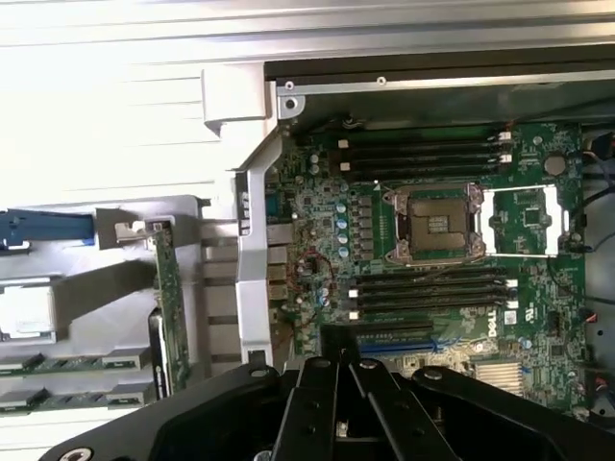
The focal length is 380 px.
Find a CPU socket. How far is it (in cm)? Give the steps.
Position in the image: (434, 215)
Edge pixels: (432, 185), (435, 264)
Size in pixels = √((435 - 432)² + (264 - 185)²) = 79 px
Physical size ≈ 7.4 cm
Distance from the camera = focal length · physical size / size in pixels = 380 · 7.4 / 79 = 35.6 cm
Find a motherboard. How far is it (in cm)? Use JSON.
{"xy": [426, 239], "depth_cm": 35.4}
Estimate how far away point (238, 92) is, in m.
0.201
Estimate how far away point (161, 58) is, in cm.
36.1
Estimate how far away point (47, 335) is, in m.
0.362
